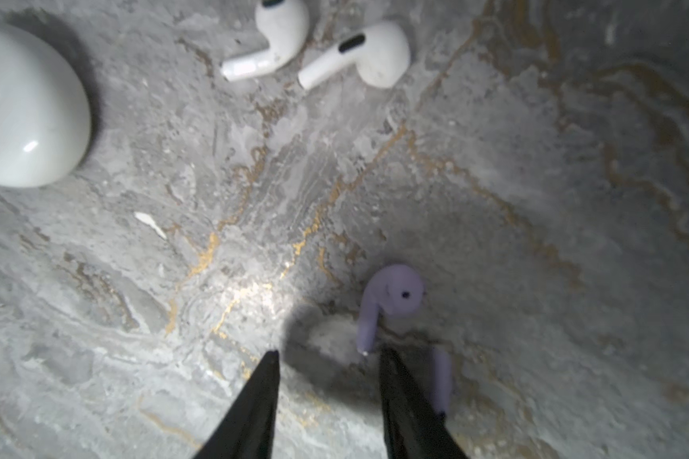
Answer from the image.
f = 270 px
Operator: What is the Euclidean distance from the gripper fingertips to the lilac earbud @ 394,289? [cm] Leave out the unit.
Robot: 3.6
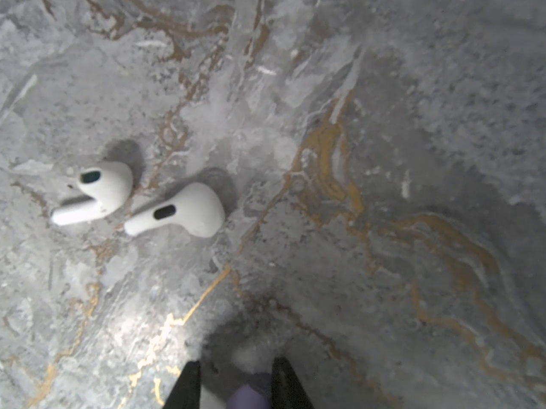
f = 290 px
Operator: What is the Euclidean distance from the gripper fingertips to the lilac earbud @ 249,405? [cm] Leave out the unit.
Robot: 0.9
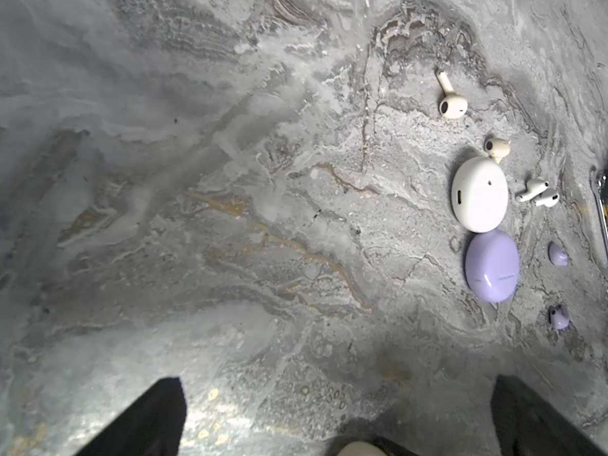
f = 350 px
Operator: What is the Euclidean distance from the gripper fingertips to the cream earbud @ 454,103? [cm] Leave out the unit.
Robot: 18.9
